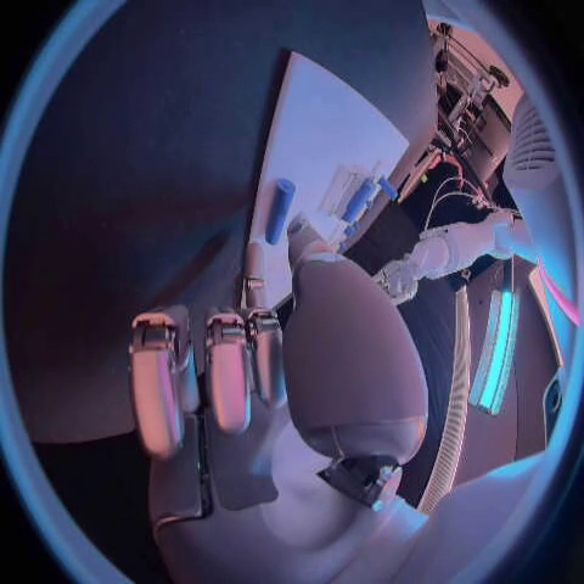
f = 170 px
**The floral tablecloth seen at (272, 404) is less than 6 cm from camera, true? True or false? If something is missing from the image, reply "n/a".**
n/a

**Quick one: how much further out is pixel (230, 276) than pixel (262, 158)?**
It's 7.8 cm deeper.

**Point to a small blue cylinder, then give the depth in centimeters. If something is missing from the image, reply "n/a".**
(281, 208), 12.1 cm

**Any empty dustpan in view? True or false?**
false

